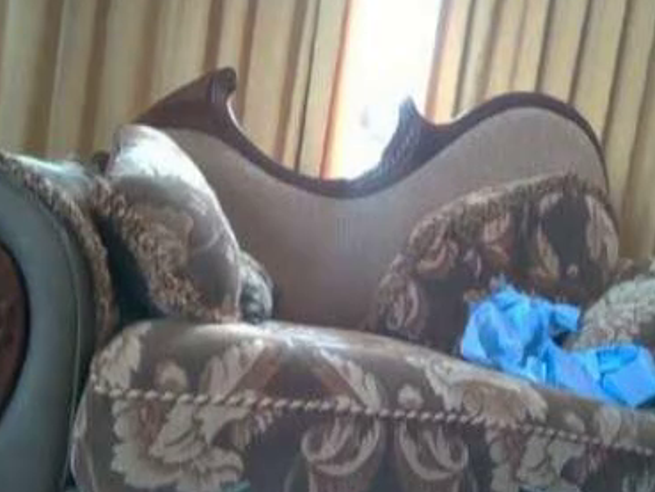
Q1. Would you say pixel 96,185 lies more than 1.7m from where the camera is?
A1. No

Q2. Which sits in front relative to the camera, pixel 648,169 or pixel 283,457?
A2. Pixel 283,457

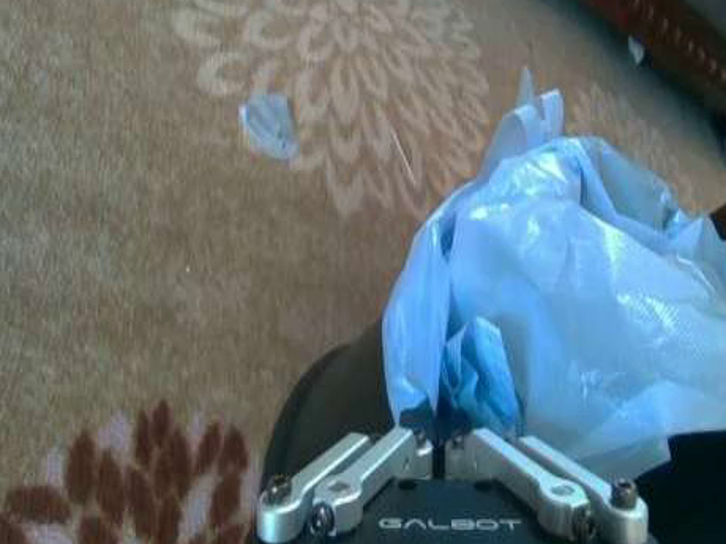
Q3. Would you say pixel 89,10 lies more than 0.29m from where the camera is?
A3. Yes

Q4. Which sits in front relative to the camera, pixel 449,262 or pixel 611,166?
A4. Pixel 449,262

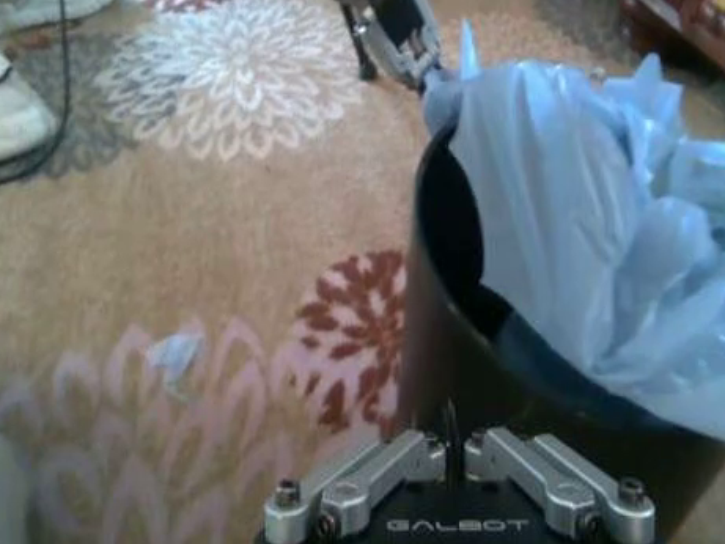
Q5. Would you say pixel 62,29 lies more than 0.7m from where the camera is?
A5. Yes

